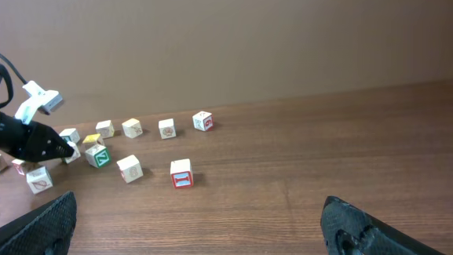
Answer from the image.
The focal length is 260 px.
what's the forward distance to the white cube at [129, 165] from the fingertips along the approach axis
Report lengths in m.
Approx. 0.27 m.
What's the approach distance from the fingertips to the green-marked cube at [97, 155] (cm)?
Around 32 cm forward.
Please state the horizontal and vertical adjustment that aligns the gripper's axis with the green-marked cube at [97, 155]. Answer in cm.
Move the gripper 19 cm to the left and 19 cm down.
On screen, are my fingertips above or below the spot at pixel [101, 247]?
In the camera image, the fingertips are above the spot at pixel [101, 247].
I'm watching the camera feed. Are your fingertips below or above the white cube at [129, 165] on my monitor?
In the image, the fingertips are below the white cube at [129, 165].
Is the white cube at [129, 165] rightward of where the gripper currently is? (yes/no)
No
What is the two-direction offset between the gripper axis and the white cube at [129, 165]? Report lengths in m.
The sideways and vertical offset from the gripper's axis to the white cube at [129, 165] is 0.11 m to the left and 0.17 m down.
